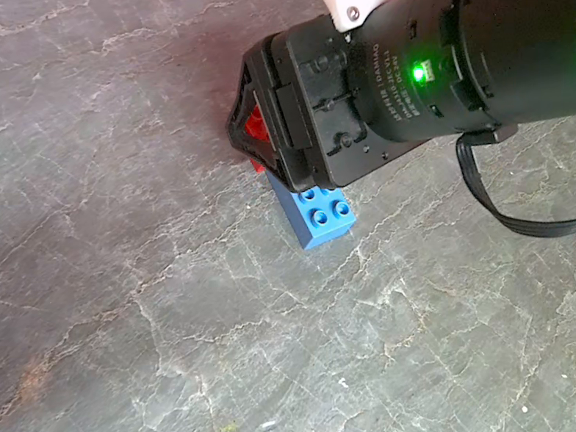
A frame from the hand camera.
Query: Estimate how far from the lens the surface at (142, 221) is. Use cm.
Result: 29
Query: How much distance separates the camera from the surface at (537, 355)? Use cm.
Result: 33
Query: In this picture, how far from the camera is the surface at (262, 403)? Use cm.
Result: 27
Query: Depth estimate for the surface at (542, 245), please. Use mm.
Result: 364
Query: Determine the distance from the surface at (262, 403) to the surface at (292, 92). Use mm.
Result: 154
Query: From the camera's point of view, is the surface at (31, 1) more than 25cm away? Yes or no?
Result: yes
